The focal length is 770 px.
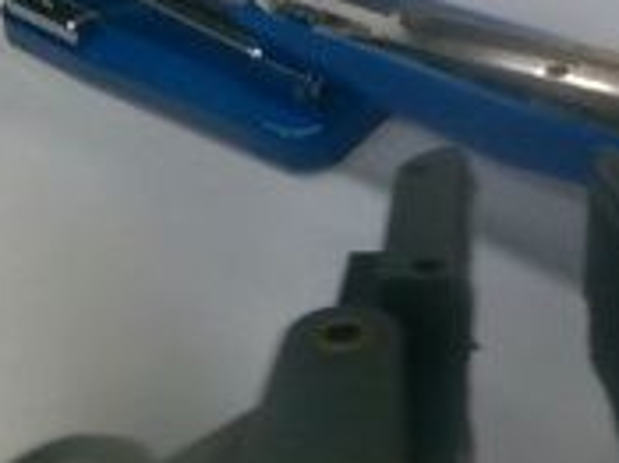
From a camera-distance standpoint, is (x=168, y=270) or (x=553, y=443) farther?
(x=168, y=270)

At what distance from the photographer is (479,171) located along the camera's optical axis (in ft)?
0.572

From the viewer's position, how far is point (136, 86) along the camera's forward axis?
0.211 meters

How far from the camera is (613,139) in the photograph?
0.128 meters

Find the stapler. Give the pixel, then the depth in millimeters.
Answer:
[366,61], 162 millimeters

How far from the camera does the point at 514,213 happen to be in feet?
0.535

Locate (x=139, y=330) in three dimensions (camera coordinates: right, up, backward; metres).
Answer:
(-0.033, -0.019, -0.165)

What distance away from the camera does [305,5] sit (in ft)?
0.583

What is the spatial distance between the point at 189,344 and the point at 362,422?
0.102m

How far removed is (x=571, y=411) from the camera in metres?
0.131

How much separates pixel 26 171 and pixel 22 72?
0.046 meters

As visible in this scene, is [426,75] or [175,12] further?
[175,12]

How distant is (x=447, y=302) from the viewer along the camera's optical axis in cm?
7.6

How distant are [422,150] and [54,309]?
8.6cm

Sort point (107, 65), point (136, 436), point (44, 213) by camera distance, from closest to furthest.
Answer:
point (136, 436) → point (44, 213) → point (107, 65)

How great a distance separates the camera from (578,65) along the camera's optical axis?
0.442 feet

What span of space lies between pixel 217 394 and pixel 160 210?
0.054 meters

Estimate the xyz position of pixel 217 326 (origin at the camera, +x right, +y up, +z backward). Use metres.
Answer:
(-0.017, -0.019, -0.161)
